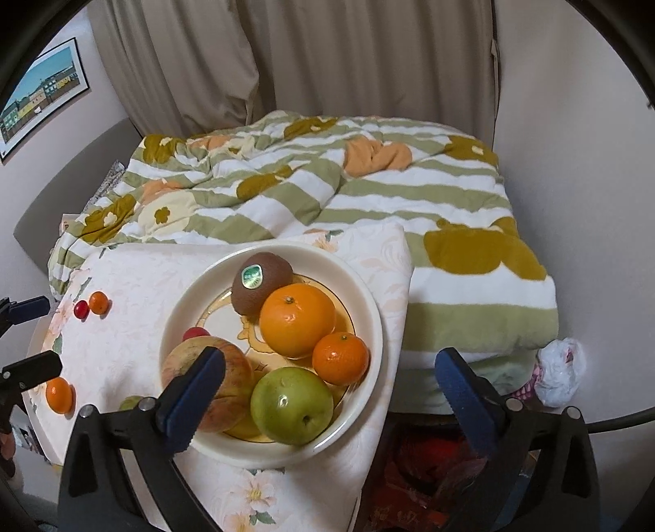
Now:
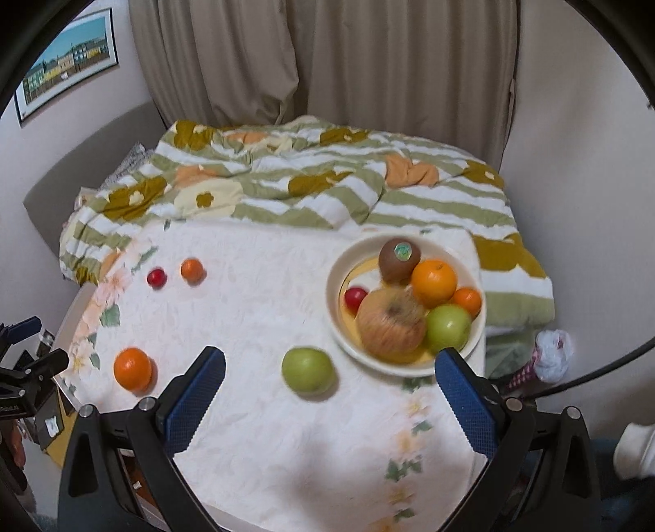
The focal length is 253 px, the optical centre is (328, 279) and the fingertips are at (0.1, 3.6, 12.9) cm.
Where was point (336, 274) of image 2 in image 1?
[185, 308]
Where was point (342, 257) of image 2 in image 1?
[194, 286]
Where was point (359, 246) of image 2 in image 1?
[222, 269]
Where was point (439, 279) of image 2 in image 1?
[287, 321]
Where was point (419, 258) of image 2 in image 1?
[286, 281]
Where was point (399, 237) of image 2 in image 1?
[274, 251]
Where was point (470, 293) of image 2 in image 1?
[336, 348]
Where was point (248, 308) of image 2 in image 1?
[128, 344]
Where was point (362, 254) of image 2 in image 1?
[229, 278]
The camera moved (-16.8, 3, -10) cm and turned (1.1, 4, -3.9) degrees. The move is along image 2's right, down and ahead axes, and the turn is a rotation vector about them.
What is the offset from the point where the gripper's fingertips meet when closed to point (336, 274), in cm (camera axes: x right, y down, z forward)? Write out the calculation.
Match in image 1: (185, 308)
Lens distortion: too large to triangulate
Depth by eye: about 31.2 cm
Right of the camera = (x - centre x) * depth / focal length = (336 - 328) * 31.2 / 253 = 1.0 cm
Down from the camera = (y - centre y) * depth / focal length = (274 - 279) * 31.2 / 253 = -0.6 cm
Offset = (right, down, depth) - fingertips = (1.0, -0.6, 31.2) - (0.1, 3.6, 12.9) = (0.9, -4.2, 18.3) cm
Between the fingers? no
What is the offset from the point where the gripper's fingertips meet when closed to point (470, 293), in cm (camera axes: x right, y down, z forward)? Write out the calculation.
Match in image 1: (336, 348)
Lens distortion: too large to triangulate
Depth by eye: about 25.3 cm
Right of the camera: about 16.1 cm
Down from the camera: about 1.5 cm
Offset = (right, down, depth) - fingertips = (16.1, 1.5, 25.3) - (0.1, 3.6, 12.9) = (16.0, -2.1, 12.4) cm
Between the fingers? no
